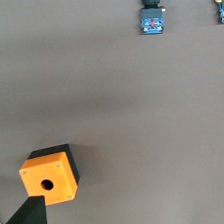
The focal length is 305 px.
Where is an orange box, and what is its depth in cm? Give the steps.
Position in the image: (48, 175)
Endpoints: (43, 148), (55, 204)
Apparent size = √((55 - 43)² + (204 - 148)²) = 57 px
True size ≈ 9.9 cm
Depth = focal length × true size / apparent size = 305 × 9.9 / 57 = 53.0 cm
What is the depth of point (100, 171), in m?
0.575
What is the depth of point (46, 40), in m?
0.497
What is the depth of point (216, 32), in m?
0.507
